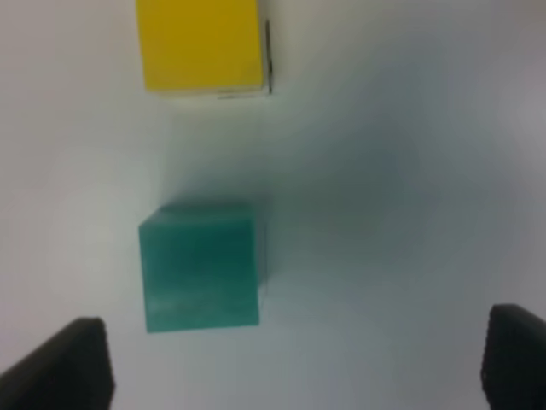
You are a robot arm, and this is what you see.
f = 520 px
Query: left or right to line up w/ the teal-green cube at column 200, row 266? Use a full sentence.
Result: With respect to the fingers, the teal-green cube at column 200, row 266 is located on the left.
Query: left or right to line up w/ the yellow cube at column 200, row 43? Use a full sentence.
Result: With respect to the fingers, the yellow cube at column 200, row 43 is located on the left.
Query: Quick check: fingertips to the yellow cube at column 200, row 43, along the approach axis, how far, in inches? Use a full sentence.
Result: The approach-axis offset between the TCP and the yellow cube at column 200, row 43 is 3.5 inches.
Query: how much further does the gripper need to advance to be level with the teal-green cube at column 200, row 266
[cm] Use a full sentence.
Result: The approach depth from the fingertips to the teal-green cube at column 200, row 266 is about 6.5 centimetres.
